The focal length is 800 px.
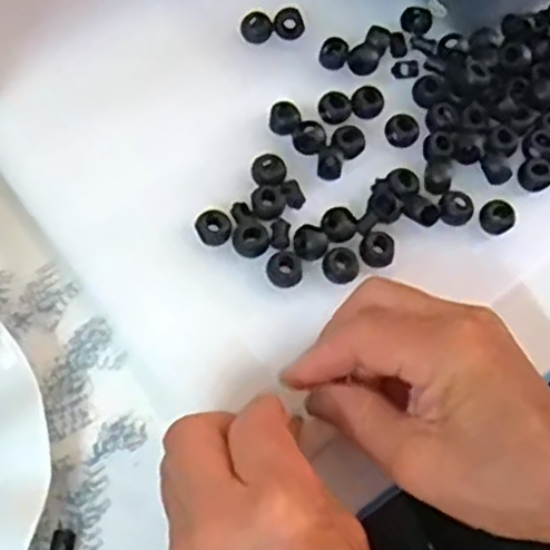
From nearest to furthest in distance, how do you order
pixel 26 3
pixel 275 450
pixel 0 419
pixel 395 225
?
pixel 275 450 < pixel 0 419 < pixel 395 225 < pixel 26 3

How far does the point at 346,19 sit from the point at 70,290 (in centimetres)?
22.1

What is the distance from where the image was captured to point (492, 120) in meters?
0.428

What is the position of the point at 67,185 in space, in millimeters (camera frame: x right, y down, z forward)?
(-105, -46, 406)

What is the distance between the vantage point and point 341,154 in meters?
0.414

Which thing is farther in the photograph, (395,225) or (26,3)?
(26,3)

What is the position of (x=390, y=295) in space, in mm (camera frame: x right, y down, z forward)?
(48, 9, 338)

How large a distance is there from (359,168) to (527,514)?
0.195m

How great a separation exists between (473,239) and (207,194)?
13.7cm

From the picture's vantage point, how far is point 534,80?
1.441 feet

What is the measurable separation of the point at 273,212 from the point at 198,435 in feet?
0.446

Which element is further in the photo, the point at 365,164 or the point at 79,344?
the point at 365,164

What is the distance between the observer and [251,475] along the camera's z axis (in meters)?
0.285

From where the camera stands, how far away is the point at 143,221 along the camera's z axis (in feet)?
1.311

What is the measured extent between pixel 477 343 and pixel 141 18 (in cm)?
27.1

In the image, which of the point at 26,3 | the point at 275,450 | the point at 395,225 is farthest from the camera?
the point at 26,3

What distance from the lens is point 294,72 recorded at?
0.440 metres

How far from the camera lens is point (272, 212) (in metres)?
0.399

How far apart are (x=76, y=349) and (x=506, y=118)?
0.831 feet

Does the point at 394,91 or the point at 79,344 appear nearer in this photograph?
the point at 79,344

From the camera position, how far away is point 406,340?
0.308 meters

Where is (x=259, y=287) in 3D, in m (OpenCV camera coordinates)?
(-0.007, 0.006, 0.384)

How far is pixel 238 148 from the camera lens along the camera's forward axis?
41.6 cm
